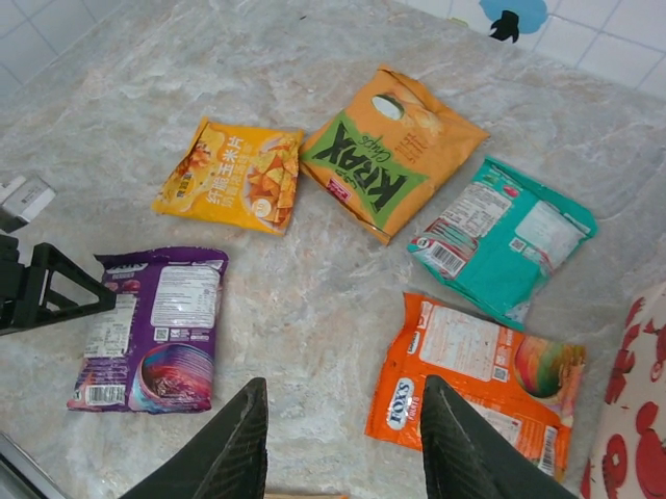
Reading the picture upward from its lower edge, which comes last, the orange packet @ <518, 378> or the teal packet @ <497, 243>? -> the teal packet
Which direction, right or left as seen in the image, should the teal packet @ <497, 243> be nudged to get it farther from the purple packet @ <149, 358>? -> right
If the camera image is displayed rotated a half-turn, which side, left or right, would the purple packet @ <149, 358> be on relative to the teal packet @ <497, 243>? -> right
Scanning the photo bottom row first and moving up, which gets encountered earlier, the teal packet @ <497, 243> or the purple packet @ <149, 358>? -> the purple packet
